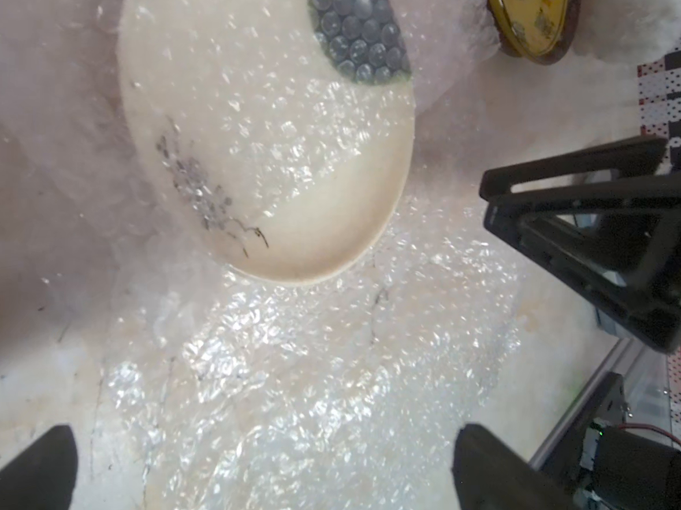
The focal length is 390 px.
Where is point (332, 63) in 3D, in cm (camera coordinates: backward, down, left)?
(-19.4, -9.1, 0.5)

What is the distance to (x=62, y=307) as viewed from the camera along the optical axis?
11.9cm

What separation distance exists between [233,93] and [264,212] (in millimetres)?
50

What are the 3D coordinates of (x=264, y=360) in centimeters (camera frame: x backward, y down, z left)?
(-17.9, 4.5, 3.6)

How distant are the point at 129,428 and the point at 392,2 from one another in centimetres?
23.9

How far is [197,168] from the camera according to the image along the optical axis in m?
0.148

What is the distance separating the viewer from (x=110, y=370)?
13.1 centimetres

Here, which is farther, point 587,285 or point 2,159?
point 587,285

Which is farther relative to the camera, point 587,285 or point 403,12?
point 403,12

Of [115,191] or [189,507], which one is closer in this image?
[115,191]

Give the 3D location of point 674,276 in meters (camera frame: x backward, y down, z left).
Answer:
(-0.175, 0.006, -0.122)

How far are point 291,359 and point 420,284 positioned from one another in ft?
0.338

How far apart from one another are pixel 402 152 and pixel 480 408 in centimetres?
19.1

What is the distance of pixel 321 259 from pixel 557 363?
1.004ft

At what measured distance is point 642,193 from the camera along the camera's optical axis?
171 millimetres

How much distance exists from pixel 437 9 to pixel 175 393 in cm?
25.5

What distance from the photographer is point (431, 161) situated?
0.844 ft

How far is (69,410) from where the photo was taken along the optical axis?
4.84 inches

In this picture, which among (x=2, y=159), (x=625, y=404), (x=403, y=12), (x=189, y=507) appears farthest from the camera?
(x=625, y=404)

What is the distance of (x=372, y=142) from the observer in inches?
8.57

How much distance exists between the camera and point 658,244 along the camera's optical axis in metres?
0.179

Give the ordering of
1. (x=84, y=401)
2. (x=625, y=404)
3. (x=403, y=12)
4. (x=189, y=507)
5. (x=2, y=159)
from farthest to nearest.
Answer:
(x=625, y=404) > (x=403, y=12) > (x=189, y=507) > (x=84, y=401) > (x=2, y=159)

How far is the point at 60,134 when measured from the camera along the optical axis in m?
0.113
